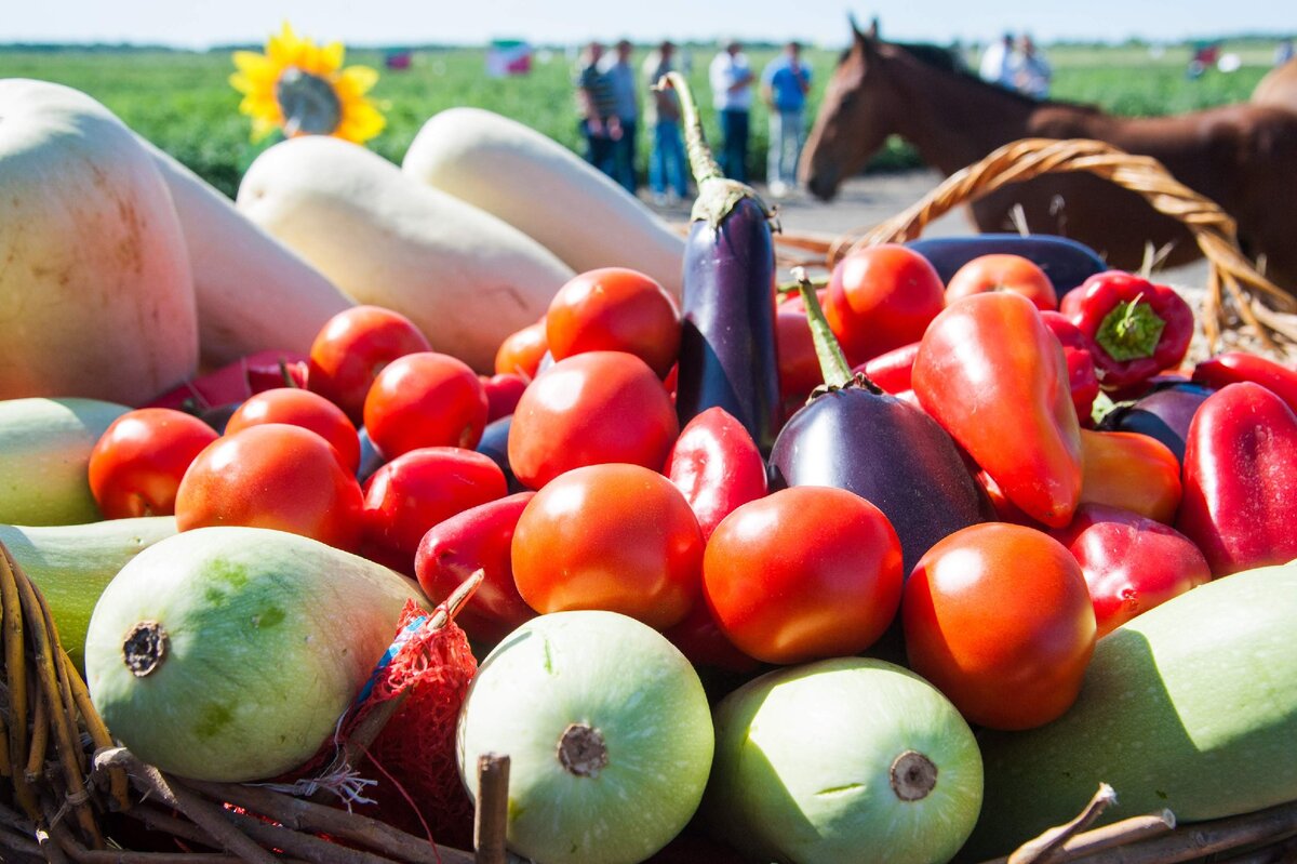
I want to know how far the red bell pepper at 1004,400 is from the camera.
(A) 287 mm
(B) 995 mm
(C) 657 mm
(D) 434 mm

C

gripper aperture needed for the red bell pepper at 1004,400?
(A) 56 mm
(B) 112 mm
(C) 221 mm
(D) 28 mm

A

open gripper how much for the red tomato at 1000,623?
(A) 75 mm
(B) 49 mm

A

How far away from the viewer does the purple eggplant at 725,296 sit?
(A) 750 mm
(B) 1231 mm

A

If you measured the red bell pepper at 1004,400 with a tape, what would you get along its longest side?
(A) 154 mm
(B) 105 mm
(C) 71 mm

B

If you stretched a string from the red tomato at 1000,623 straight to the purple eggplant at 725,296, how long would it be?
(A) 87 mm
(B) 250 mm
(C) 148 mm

B

